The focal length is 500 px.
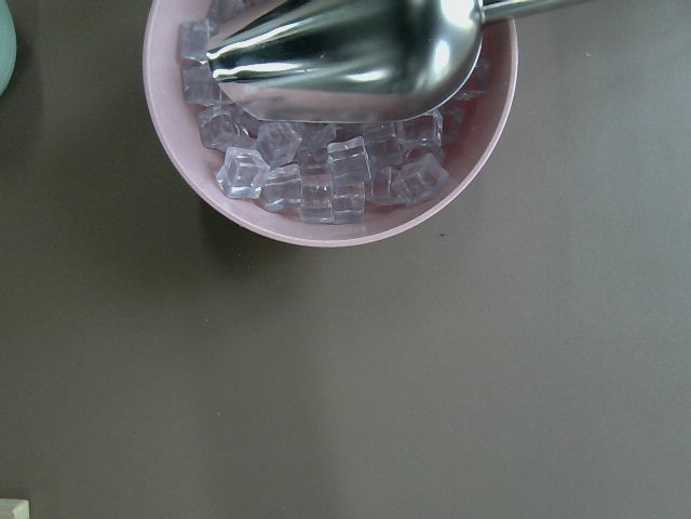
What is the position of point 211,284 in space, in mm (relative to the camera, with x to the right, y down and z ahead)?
(-99, 20, 366)

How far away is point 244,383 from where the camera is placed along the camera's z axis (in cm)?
36.6

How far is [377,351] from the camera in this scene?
1.189 ft

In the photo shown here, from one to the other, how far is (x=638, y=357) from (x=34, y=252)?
0.447 m

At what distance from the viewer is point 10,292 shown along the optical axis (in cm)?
37.1

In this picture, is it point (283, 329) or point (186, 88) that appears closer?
point (186, 88)

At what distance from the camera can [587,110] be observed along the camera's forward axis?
355mm

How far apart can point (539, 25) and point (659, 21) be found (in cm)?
8.5

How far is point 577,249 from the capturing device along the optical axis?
0.356m

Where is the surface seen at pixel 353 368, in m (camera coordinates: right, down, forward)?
(0.005, 0.080, 0.363)

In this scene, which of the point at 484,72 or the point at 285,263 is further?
the point at 285,263

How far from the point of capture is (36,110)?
36.8cm

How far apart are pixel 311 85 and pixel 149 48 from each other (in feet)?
0.283

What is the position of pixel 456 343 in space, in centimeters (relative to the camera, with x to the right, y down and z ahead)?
(7.9, 6.2, 36.0)

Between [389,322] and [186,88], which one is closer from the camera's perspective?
[186,88]

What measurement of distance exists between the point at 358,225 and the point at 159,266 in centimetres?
16.4

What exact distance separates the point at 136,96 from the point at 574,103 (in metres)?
0.317

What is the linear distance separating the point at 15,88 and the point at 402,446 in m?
0.388

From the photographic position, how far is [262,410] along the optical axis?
36.6 cm

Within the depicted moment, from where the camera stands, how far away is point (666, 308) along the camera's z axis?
35.5 cm

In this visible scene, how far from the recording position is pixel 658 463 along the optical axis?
14.04 inches
